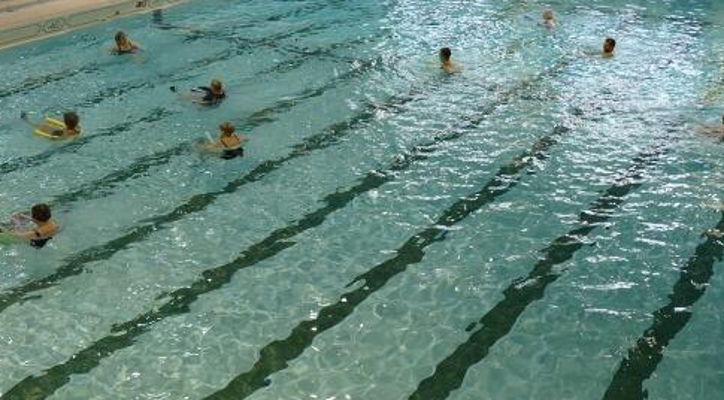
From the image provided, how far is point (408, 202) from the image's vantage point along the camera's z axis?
7077 millimetres

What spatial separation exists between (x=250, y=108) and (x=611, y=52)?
15.8ft

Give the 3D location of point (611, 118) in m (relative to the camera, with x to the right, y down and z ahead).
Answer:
(2.53, -0.83, 9.00)

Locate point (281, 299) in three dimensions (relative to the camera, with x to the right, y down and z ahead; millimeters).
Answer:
(-532, 653, 5657)

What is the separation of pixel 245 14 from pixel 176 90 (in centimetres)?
401

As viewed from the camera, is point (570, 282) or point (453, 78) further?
point (453, 78)

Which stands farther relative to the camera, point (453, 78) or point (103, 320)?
point (453, 78)

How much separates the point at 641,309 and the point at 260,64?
6229 millimetres

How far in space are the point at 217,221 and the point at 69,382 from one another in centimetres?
218

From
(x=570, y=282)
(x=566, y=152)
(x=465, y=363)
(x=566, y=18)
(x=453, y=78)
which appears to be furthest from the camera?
(x=566, y=18)

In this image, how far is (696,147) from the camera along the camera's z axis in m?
8.31

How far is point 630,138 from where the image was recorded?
334 inches

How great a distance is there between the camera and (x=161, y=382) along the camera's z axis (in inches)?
188

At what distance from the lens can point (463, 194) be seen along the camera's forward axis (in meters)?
7.25

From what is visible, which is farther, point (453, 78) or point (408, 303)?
point (453, 78)

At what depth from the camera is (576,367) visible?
506 centimetres

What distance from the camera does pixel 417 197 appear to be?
7164 millimetres

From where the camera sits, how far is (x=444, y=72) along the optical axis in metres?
10.4

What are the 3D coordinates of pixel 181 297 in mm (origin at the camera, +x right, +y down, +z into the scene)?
(-1190, 644, 5615)

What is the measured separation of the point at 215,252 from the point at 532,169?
307cm

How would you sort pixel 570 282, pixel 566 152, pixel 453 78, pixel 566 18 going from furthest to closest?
pixel 566 18 > pixel 453 78 > pixel 566 152 > pixel 570 282

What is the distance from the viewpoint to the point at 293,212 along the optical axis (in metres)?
6.86

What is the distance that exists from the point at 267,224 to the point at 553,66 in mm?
5505
